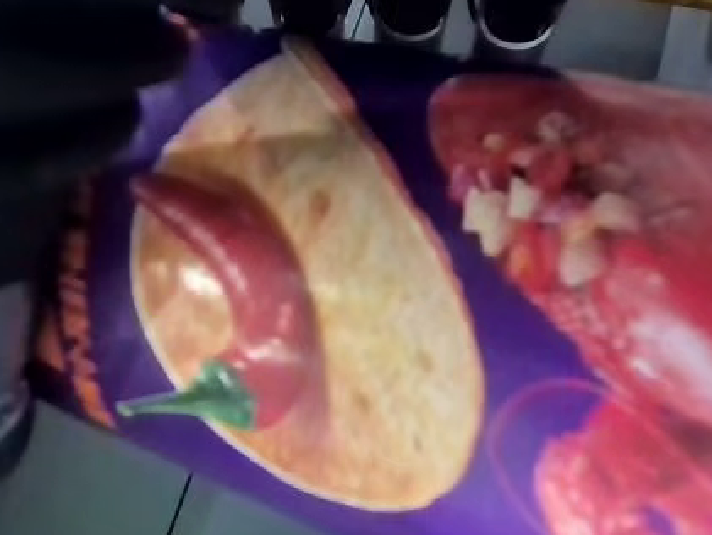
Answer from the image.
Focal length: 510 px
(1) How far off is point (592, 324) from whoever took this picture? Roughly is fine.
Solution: 6 cm
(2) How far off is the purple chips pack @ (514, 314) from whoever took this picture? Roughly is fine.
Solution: 6 cm
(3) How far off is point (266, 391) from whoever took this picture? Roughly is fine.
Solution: 7 cm
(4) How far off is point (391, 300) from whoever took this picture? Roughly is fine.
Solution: 7 cm
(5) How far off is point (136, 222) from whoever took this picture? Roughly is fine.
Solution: 7 cm
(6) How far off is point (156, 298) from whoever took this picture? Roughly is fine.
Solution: 7 cm
